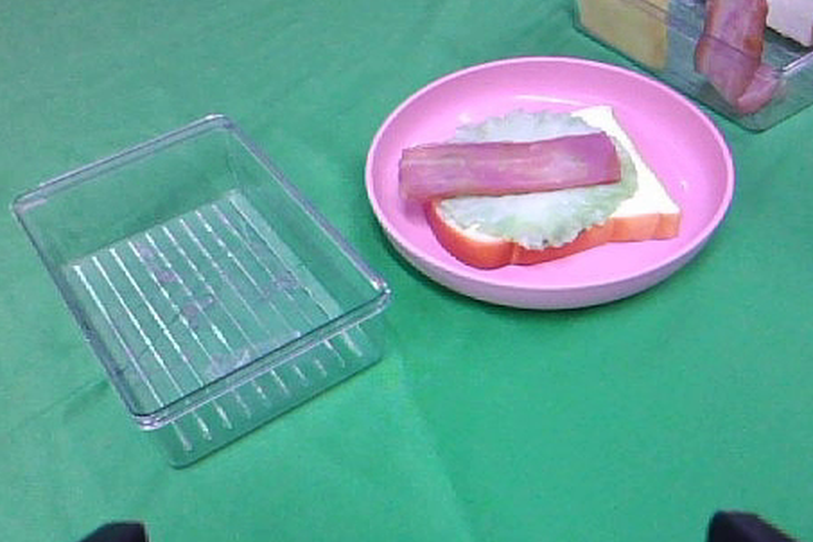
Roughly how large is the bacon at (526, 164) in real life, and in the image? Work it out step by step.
Physical span ≈ 12.6 cm
Edges: (398, 174), (618, 158)
Span in the image = sqrt((618 - 398)^2 + (174 - 158)^2) = 221 px
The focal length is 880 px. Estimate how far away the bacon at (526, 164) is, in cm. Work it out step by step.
Depth = focal length * physical span / span in the image = 880 * 12.6 / 221 = 50.2 cm
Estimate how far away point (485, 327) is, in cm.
47.7
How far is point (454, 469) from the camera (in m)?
0.420
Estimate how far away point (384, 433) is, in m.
0.436
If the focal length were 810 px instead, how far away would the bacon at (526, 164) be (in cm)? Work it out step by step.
Depth = focal length * physical span / span in the image = 810 * 12.6 / 221 = 46.2 cm
